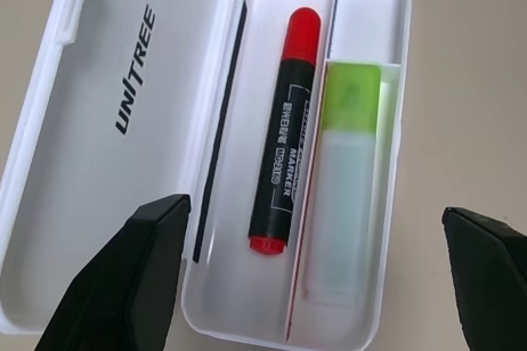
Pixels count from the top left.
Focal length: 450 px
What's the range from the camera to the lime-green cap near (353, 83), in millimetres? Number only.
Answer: 214
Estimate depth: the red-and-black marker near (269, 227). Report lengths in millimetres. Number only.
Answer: 199
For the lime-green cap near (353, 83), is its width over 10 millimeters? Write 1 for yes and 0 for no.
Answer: 1
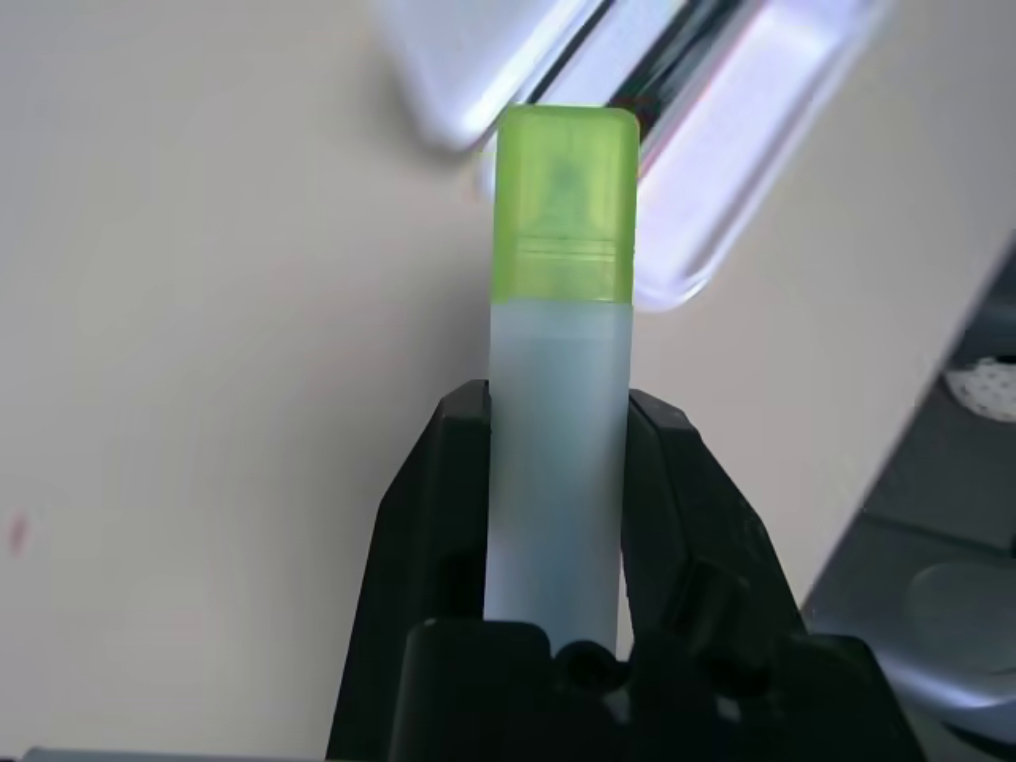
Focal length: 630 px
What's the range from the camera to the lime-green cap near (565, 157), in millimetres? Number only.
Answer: 107
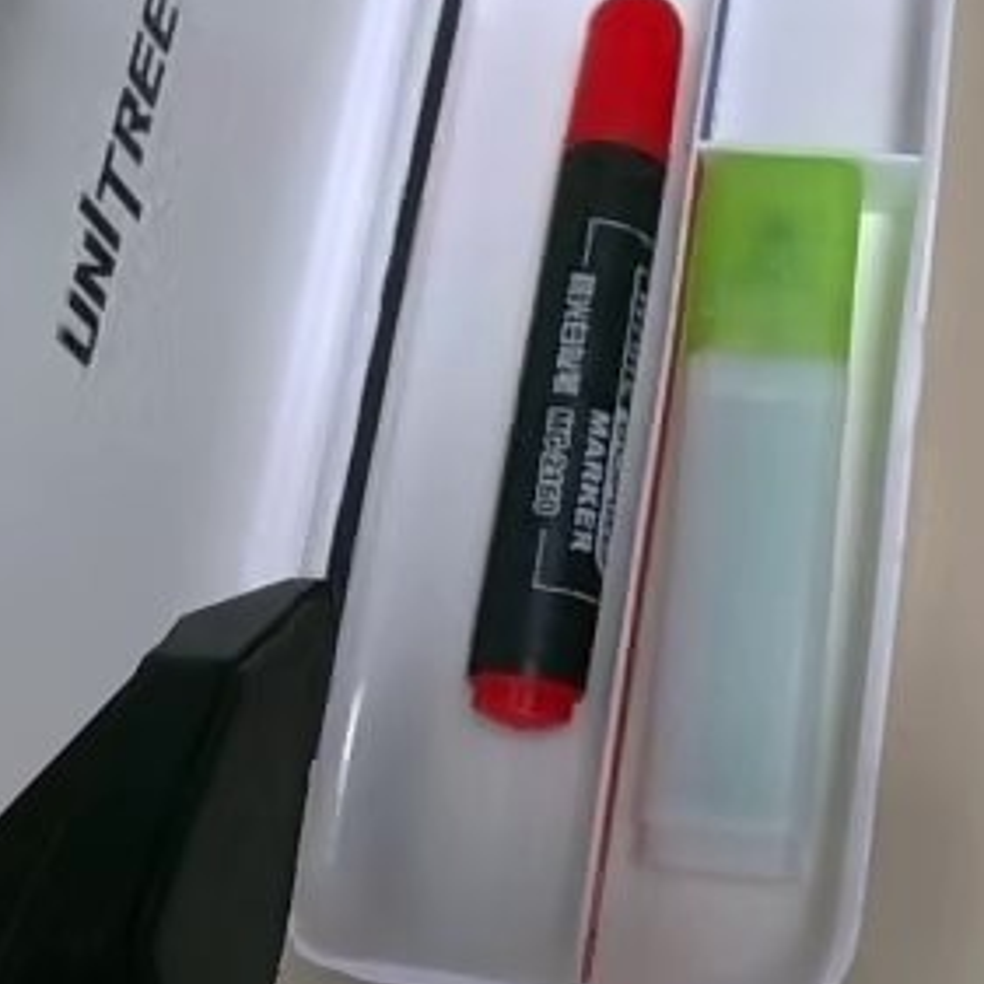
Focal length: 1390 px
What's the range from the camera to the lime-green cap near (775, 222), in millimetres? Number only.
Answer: 219
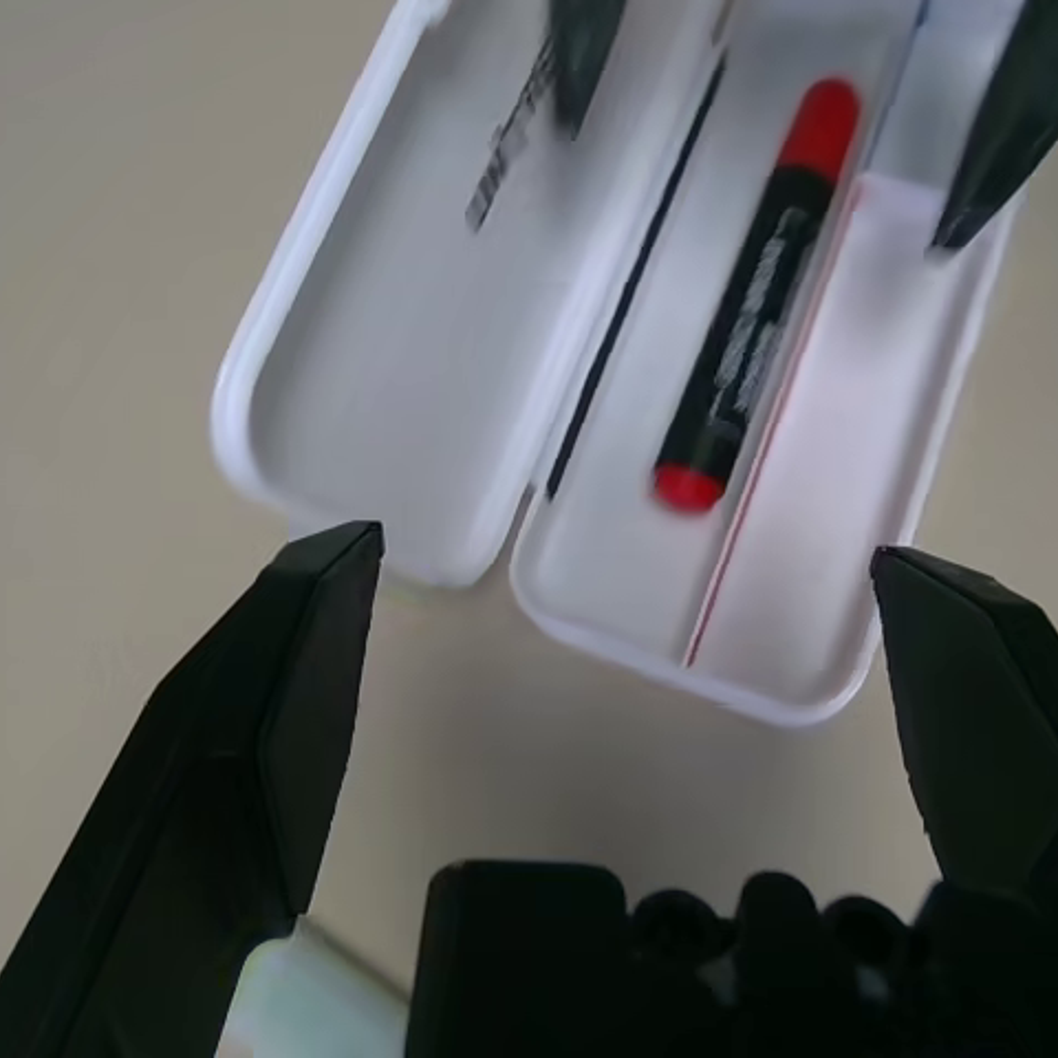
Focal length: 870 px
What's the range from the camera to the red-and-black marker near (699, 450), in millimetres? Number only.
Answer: 207
